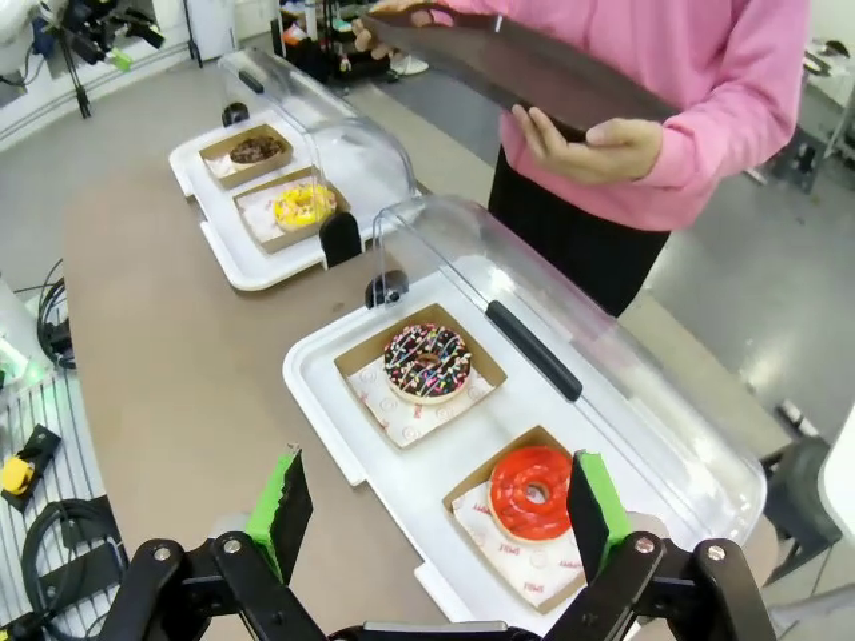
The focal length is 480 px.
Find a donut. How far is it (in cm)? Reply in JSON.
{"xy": [425, 359], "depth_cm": 51.9}
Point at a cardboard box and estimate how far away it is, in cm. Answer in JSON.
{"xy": [218, 150], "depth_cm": 80.0}
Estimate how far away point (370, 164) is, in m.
0.652
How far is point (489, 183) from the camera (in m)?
2.241
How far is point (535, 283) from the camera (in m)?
0.388
